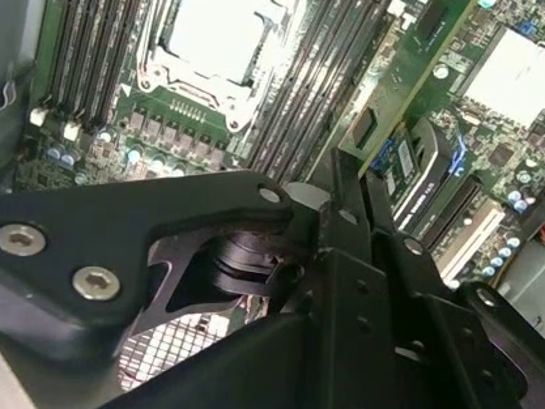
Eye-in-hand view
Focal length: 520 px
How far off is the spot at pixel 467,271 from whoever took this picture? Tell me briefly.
The camera is 35.0 cm from the spot at pixel 467,271.
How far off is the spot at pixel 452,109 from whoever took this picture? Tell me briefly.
The camera is 29.7 cm from the spot at pixel 452,109.
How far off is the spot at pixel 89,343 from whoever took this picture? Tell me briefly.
The camera is 6.9 cm from the spot at pixel 89,343.
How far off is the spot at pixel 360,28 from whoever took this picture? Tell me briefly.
The camera is 27.8 cm from the spot at pixel 360,28.
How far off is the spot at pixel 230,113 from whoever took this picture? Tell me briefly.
The camera is 31.3 cm from the spot at pixel 230,113.
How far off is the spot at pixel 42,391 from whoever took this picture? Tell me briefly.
The camera is 6.7 cm from the spot at pixel 42,391.
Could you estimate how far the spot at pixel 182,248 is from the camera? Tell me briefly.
I'd estimate 9.6 cm.
